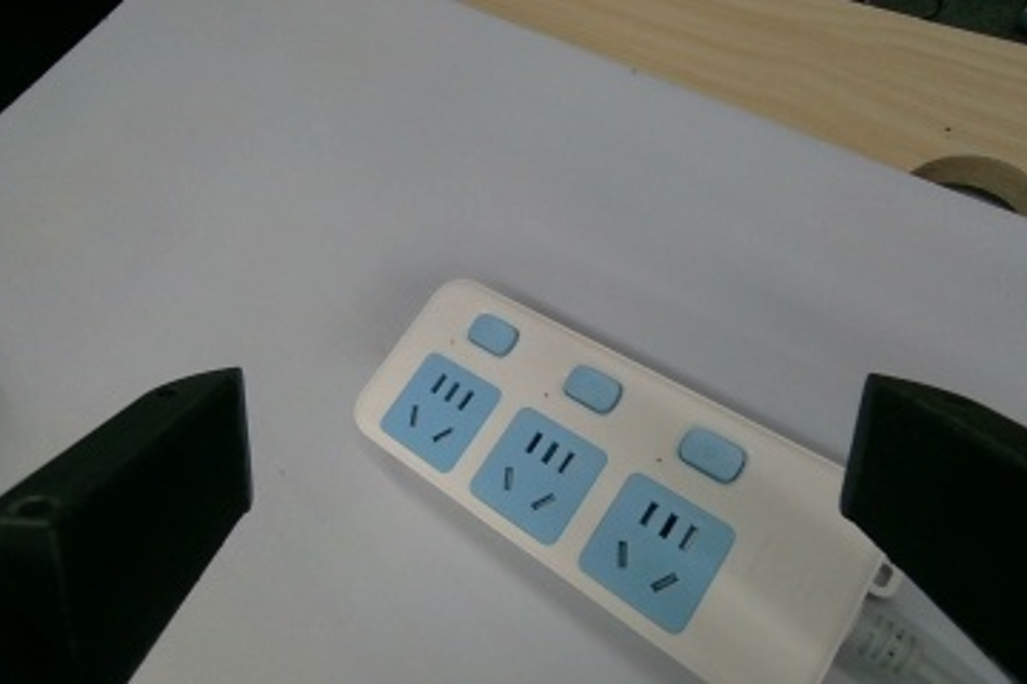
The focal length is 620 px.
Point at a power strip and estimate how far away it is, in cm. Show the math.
Position in the image: (666, 503)
Edges: (418, 319), (849, 629)
Apparent span = sqrt((849 - 418)**2 + (629 - 319)**2) = 531 px
True span ~ 16.2 cm
Depth = focal length * true span / apparent span = 620 * 16.2 / 531 = 18.9 cm
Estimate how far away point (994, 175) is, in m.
0.248
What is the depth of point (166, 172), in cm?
36.9
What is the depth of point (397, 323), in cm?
27.2
